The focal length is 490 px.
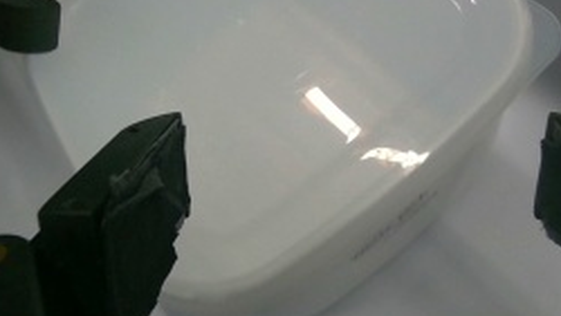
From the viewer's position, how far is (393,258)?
158mm

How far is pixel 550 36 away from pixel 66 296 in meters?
0.177

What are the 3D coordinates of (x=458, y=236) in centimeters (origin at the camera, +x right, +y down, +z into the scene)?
(5.7, 2.5, 15.4)

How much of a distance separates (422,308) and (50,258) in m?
0.119

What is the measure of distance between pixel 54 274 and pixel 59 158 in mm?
170

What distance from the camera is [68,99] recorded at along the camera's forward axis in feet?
0.416

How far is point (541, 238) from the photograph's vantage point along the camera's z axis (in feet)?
0.481

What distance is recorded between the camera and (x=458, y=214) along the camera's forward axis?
0.157 meters

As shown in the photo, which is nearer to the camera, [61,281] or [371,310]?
[61,281]

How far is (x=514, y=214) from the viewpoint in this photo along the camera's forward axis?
152 millimetres

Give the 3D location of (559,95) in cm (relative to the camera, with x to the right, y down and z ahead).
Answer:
(9.7, -2.2, 16.1)

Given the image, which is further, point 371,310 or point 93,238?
point 371,310

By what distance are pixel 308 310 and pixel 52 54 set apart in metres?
0.106

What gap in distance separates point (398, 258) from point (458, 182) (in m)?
0.033

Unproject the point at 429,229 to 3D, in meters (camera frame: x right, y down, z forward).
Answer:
(0.049, 0.023, 0.158)

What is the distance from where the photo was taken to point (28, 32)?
12.6cm

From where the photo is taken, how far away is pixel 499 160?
0.159m

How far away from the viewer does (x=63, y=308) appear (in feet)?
0.199

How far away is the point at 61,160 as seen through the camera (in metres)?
0.215
